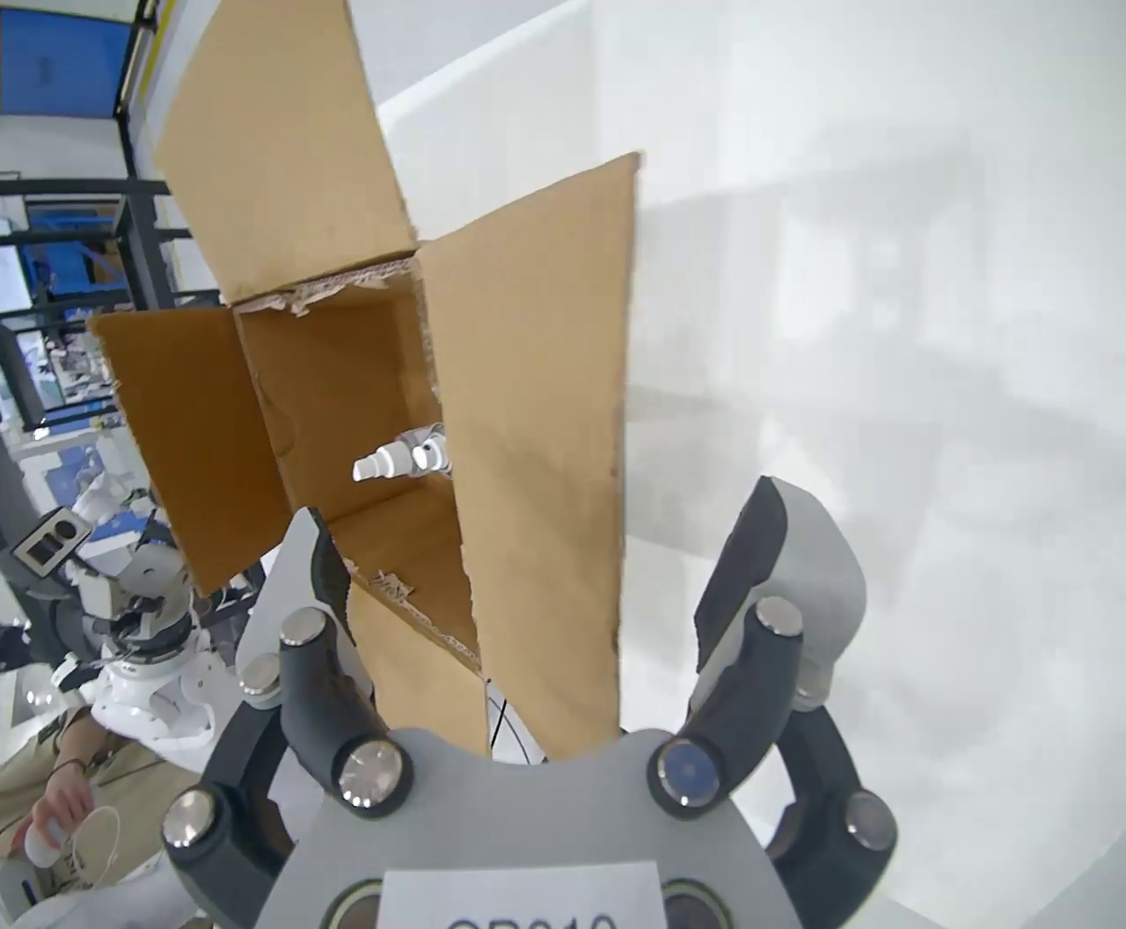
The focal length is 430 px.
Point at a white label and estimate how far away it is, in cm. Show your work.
Location: (595, 895)
Opposite edges: (382, 895), (661, 895)
Span in the image = 661 - 382 = 279 px
Real span ≈ 3.1 cm
Depth = focal length · real span / span in the image = 430 · 3.1 / 279 = 4.8 cm
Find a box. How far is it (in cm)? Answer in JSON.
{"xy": [354, 333], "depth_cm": 41.5}
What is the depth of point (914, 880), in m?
0.267
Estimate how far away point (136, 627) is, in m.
0.340
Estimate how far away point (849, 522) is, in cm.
23.8
